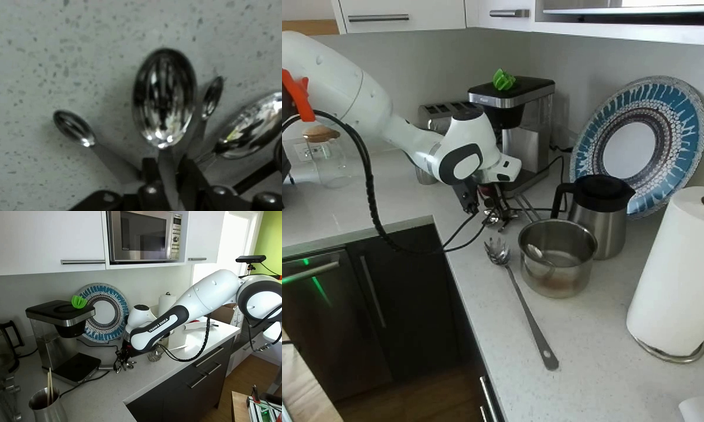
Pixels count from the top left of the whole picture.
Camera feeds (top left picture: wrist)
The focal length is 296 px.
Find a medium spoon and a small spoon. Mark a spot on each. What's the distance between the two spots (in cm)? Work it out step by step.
Medium spoon: pixel (255, 124), depth ≈ 15.3 cm
Small spoon: pixel (74, 127), depth ≈ 14.4 cm
Gap across the image ≈ 9.3 cm
Depth gap = 15.3 − 14.4 = 0.9 cm
Straight-line distance = √(gap across the image² + depth gap²) = √(9.3² + 0.9²) = 9.3 cm
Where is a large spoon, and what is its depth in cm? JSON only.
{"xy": [164, 96], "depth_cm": 13.5}
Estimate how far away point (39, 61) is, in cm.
12.9
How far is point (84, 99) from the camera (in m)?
0.14
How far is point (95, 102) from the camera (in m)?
0.14
